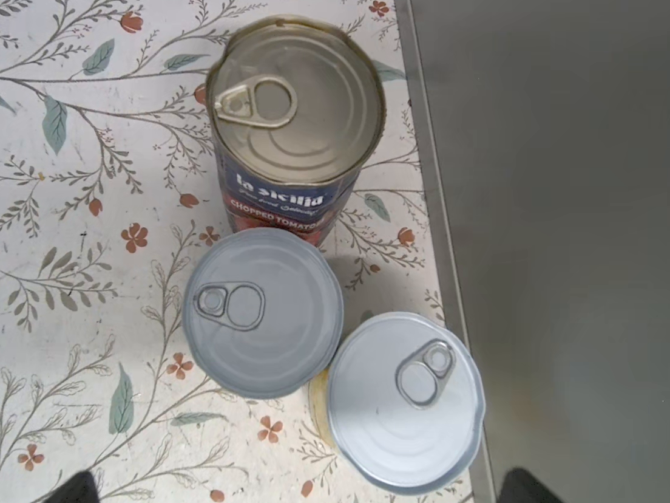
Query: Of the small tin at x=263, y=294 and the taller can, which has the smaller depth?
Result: the taller can
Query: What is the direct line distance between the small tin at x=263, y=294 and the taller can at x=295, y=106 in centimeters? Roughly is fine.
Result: 8 centimeters
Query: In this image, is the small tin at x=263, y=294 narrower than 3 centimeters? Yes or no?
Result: no
